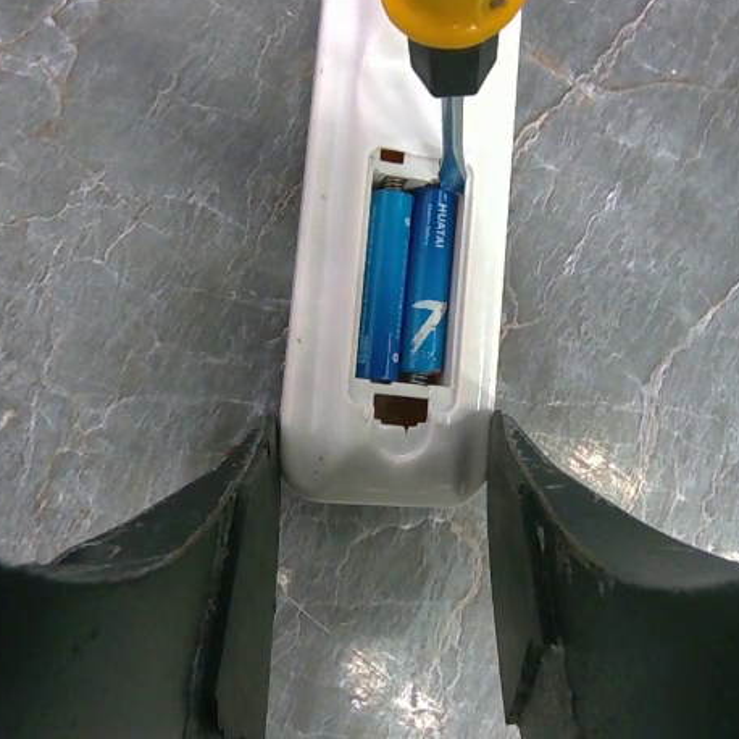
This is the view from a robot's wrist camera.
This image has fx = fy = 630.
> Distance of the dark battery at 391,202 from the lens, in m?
It's roughly 0.140 m from the lens.
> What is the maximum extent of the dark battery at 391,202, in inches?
About 1.8 in.
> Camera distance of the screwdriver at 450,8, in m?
Maybe 0.079 m.
